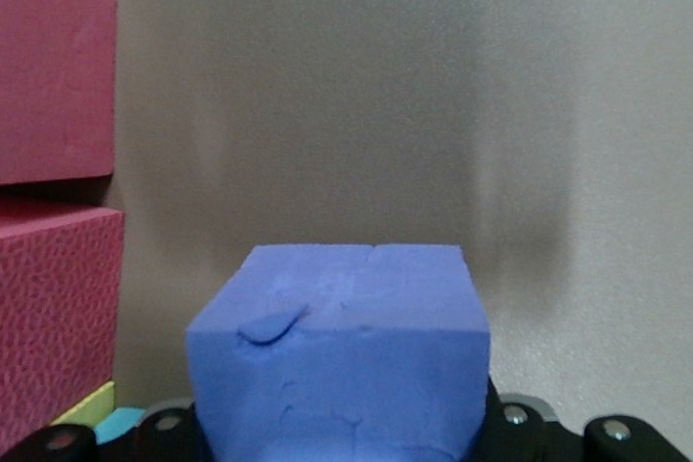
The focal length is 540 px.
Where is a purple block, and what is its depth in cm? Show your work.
Location: (338, 356)
Edge pixels: (191, 371), (487, 371)
Size in the image = 487 − 191 = 296 px
True size ≈ 5.9 cm
Depth = focal length × true size / size in the image = 540 × 5.9 / 296 = 10.8 cm
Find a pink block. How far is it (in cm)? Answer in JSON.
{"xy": [27, 28], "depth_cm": 14.1}
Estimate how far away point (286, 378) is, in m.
0.108
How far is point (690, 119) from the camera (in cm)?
16.5
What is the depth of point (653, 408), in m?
0.169
